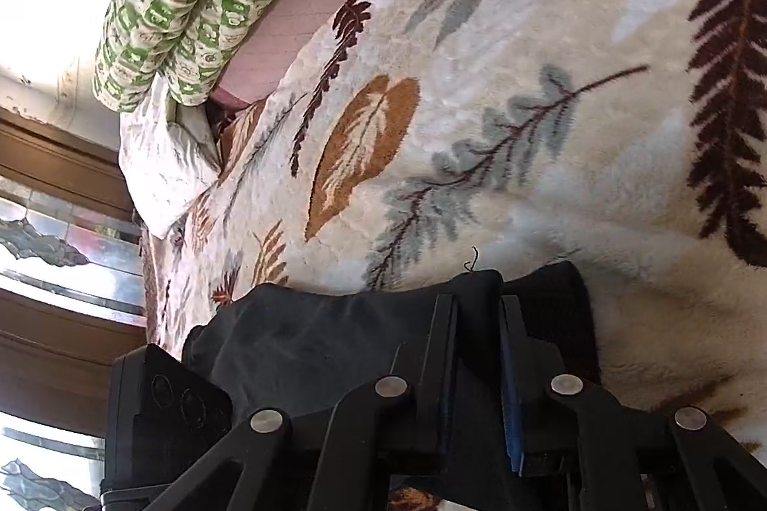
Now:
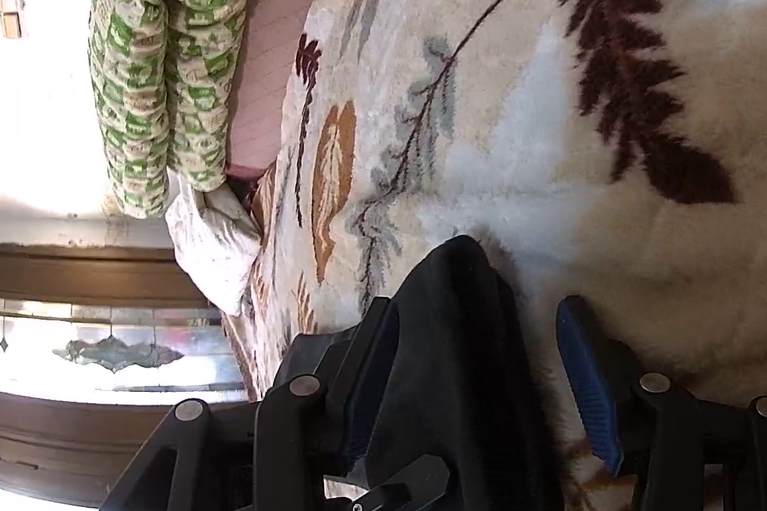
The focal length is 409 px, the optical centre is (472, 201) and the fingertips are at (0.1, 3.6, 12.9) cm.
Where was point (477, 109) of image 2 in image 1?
[591, 146]
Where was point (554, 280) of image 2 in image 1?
[635, 297]
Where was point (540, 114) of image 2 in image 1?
[654, 173]
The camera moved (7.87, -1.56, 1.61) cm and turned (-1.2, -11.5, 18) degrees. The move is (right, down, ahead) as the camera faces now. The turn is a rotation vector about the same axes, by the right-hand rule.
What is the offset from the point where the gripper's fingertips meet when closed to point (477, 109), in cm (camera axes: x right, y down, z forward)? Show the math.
Match in image 1: (591, 146)
Lens distortion: small
Corrected for the turn = (591, 146) rotated by (1.2, 11.5, -18) degrees = (659, 82)
Disparity in x = 659 - 477 = 182 px
Pixels from centre = 659 - 472 = 187 px
Depth = (focal length * move right - pixels from centre * move ahead) / disparity = (409 * 7.87 - 187 * 1.61) / 182 = (3218.83 - 301.07) / 182 = 2917.76 / 182 = 16.0 cm
Right of the camera = (x - centre x) * depth / focal length = (477 - 472) * 16.0 / 409 = 0.2 cm
Down from the camera = (y - centre y) * depth / focal length = (109 - 201) * 16.0 / 409 = -3.6 cm
From the fingertips = (right, down, depth) - fingertips = (0.2, -3.6, 16.0) - (0.1, 3.6, 12.9) = (0.1, -7.2, 3.1) cm
Is that point where the fingertips would close? no
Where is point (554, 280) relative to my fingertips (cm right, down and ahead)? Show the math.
Match in image 1: (635, 297)
Lens distortion: too large to triangulate
Estimated depth: about 12.0 cm
Right of the camera = (x - centre x) * depth / focal length = (554 - 472) * 12.0 / 409 = 2.4 cm
Down from the camera = (y - centre y) * depth / focal length = (280 - 201) * 12.0 / 409 = 2.3 cm
From the fingertips = (right, down, depth) - fingertips = (2.4, 2.3, 12.0) - (0.1, 3.6, 12.9) = (2.3, -1.3, -0.9) cm
Is that point where the fingertips would close? maybe
